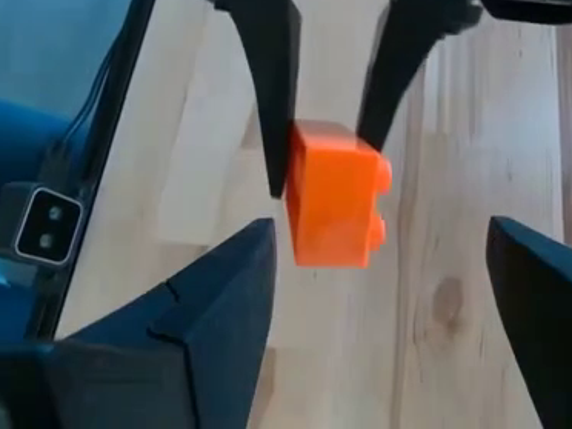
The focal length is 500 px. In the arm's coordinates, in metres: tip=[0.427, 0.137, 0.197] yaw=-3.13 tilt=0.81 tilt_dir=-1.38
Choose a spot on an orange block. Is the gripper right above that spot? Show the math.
Orange block: pixel (339, 177)
Where the gripper would land: (421, 329)
Gap right in the image ≈ -0.016 m
Gap up in the image ≈ 0.024 m
Image right, in the arm's axes = (cos(yaw), sin(yaw)) = (cos(-3.13), sin(-3.13)) = (-1.000, -0.012)
Image up, in the arm's axes = (-sin(yaw), cos(yaw)) = (0.012, -1.000)
Move = gap right · image right + gap up · image up = -0.016 · (-1.000, -0.012) + 0.024 · (0.012, -1.000) = (0.016, -0.024) m
Target = tip + move = (0.427, 0.137) + (0.016, -0.024) = (0.443, 0.113) m
Length of the move = √(0.016² + (-0.024)²) = 0.029 m
Lined up (within 0.02 m)? 0.029 ≥ 0.02, so no
